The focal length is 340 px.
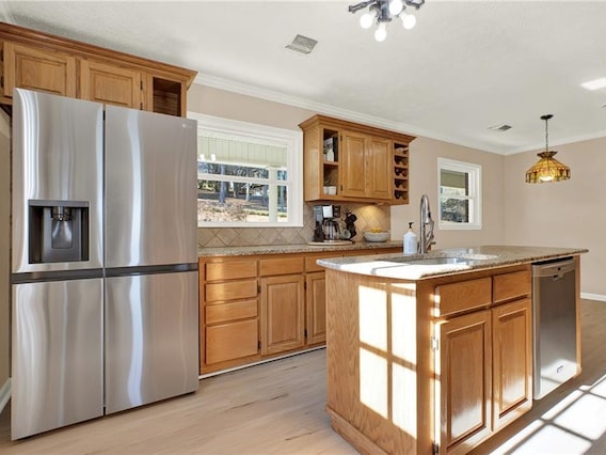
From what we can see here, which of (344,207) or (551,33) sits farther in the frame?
(344,207)

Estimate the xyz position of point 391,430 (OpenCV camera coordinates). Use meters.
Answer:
(0.41, 0.95, 1.56)

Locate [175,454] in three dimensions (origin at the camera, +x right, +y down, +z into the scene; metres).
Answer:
(-0.66, 1.18, 1.77)

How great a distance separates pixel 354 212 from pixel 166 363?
273 centimetres

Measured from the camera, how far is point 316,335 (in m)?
3.20

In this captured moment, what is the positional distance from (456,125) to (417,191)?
106cm

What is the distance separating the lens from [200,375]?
266 centimetres

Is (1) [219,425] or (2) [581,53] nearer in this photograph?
(1) [219,425]

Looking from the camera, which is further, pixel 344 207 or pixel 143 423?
pixel 344 207

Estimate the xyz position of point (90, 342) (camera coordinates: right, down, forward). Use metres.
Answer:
(-1.27, 0.69, 2.04)

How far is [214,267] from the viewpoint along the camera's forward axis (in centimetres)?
266

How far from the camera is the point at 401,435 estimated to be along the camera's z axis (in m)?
1.51

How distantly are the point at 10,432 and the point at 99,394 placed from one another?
0.49 m

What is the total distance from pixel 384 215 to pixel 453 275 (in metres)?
3.03

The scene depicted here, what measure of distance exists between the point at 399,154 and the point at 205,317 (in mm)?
3016

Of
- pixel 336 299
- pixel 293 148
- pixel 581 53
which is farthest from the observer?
pixel 293 148

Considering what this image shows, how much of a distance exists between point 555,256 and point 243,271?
7.35ft

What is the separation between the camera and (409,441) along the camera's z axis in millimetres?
1476

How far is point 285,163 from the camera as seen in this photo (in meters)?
3.80

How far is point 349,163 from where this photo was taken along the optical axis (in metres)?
3.75

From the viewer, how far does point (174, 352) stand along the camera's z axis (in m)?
2.32

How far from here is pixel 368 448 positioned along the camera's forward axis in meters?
1.68

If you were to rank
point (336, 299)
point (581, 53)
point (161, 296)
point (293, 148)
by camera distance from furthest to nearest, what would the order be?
point (293, 148) > point (581, 53) > point (161, 296) > point (336, 299)
